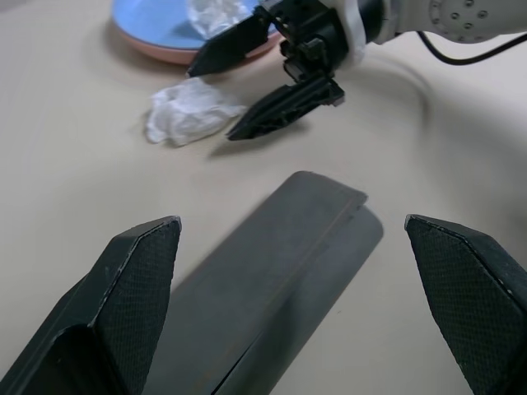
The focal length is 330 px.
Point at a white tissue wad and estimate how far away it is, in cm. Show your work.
Location: (191, 110)
Edges: (146, 130), (226, 94)
Apparent span = √((226 − 146)² + (130 − 94)²) = 88 px
True span ≈ 6.8 cm
Distance from the camera = focal length × true span ÷ apparent span = 330 × 6.8 ÷ 88 = 25.5 cm
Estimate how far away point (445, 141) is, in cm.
25.5
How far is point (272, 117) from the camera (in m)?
0.22
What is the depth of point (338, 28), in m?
0.22
